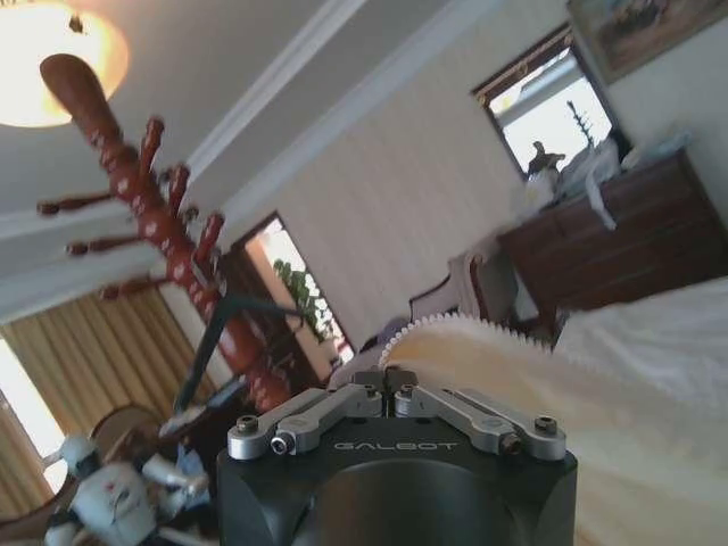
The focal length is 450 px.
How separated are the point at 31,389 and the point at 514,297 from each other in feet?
14.30

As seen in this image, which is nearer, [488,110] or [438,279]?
[488,110]

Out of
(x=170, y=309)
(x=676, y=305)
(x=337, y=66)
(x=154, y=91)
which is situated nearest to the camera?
(x=676, y=305)

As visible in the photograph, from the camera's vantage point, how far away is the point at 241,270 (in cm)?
525.4

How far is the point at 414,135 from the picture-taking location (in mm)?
3713

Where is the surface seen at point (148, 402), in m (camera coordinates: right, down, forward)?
(-2.249, 1.344, 4.734)

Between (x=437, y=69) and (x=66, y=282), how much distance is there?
3865 mm

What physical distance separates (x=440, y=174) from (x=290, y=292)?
2.86 m

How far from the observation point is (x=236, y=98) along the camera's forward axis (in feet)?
10.46

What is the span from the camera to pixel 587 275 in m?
2.89

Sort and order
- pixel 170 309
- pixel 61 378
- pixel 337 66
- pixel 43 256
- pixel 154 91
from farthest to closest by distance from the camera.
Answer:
pixel 170 309
pixel 61 378
pixel 43 256
pixel 337 66
pixel 154 91

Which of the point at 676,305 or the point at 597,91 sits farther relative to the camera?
the point at 597,91

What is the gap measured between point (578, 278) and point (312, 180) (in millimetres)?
2596

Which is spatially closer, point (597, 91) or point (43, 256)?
point (597, 91)

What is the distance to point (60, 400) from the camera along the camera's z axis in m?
4.18

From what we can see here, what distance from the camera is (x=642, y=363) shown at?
1.14 meters

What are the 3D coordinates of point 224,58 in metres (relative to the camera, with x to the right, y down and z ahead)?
(-0.803, -1.307, 2.648)

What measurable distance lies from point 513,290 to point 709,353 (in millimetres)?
2579

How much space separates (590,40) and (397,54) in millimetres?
1375

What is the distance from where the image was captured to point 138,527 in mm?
2110

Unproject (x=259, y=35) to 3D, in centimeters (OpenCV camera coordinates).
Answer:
(-58.5, -142.6, 261.6)

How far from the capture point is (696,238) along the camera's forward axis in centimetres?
252.3

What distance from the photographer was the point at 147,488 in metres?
2.22
